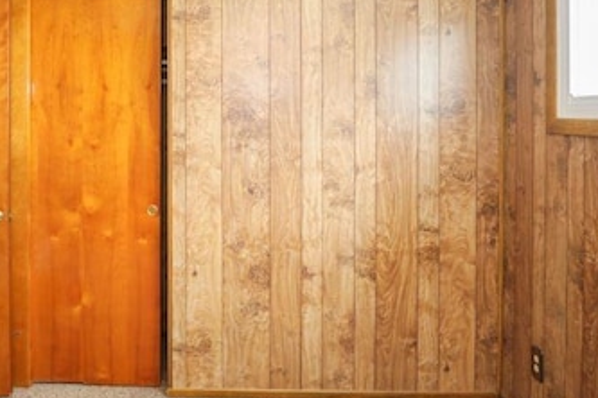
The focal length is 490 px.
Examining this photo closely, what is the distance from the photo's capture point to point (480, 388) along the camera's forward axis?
2706 mm

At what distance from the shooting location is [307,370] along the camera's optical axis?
258 centimetres

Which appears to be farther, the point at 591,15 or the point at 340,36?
the point at 340,36

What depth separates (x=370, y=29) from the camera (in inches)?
93.3

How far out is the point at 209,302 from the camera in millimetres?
2487

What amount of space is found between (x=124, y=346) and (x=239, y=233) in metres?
0.88

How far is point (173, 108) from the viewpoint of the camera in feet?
7.60

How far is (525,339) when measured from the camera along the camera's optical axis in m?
2.47

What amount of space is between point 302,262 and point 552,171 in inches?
45.3

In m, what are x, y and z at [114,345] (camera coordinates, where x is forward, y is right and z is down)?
(2.57, -0.99, 0.76)

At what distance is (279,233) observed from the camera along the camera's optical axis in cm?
247

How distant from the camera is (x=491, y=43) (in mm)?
2453

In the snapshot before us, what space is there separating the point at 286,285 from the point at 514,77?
1466mm

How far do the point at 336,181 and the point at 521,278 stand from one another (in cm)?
92

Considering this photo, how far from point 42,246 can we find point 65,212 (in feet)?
0.73

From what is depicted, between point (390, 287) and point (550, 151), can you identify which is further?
point (390, 287)

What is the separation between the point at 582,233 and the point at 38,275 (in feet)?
8.10

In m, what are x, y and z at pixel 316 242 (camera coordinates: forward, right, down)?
(2.50, 0.07, 0.20)

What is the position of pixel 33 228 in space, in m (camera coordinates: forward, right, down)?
(2.42, -1.41, 0.16)

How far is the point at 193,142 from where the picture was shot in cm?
236

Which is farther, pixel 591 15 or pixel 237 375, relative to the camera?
pixel 237 375
